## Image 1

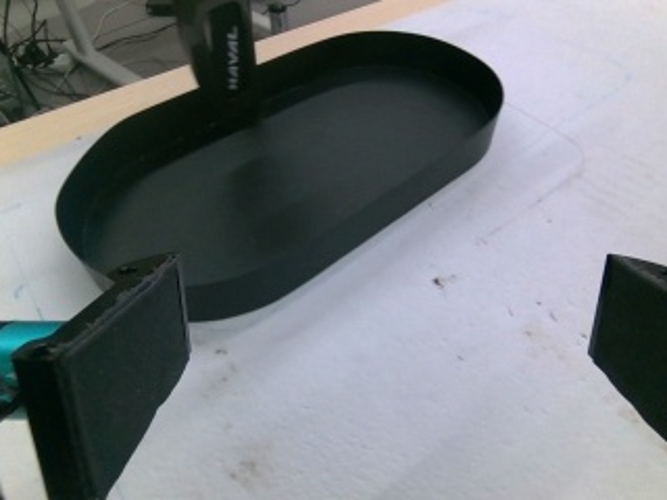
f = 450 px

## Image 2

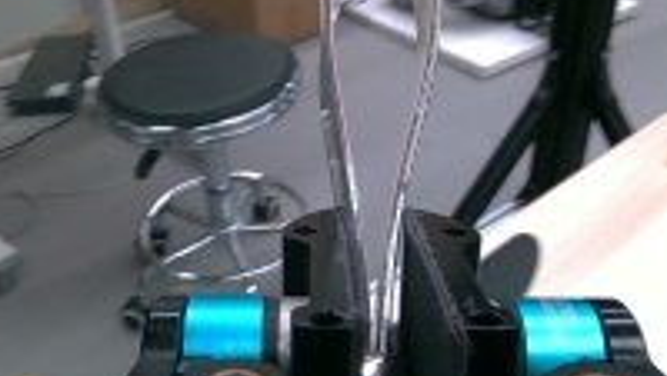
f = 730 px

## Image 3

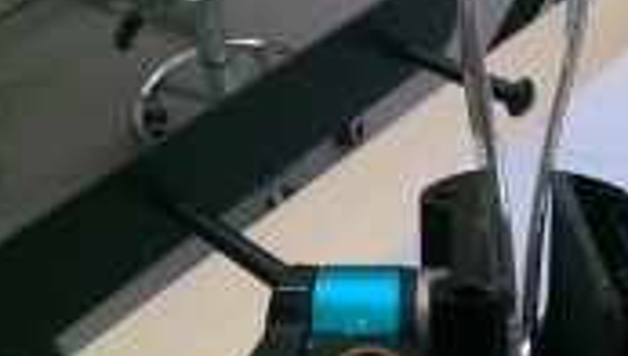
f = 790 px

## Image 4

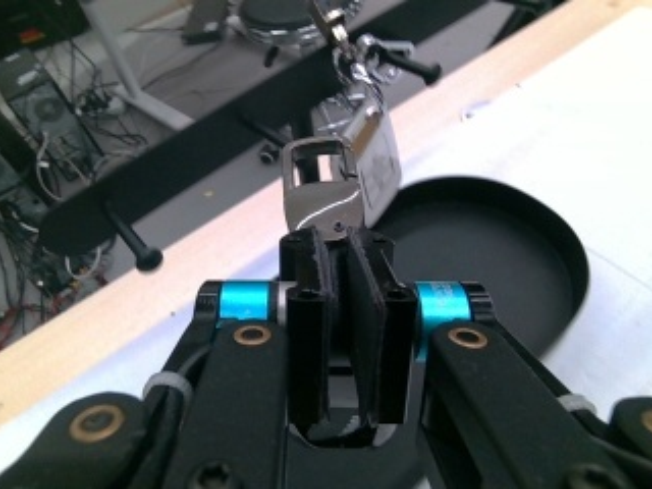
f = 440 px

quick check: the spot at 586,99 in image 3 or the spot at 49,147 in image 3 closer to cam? the spot at 586,99 in image 3
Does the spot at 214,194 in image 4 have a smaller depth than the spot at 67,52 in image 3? yes
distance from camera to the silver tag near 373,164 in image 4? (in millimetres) around 210 mm
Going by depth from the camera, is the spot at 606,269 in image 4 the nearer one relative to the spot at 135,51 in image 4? yes
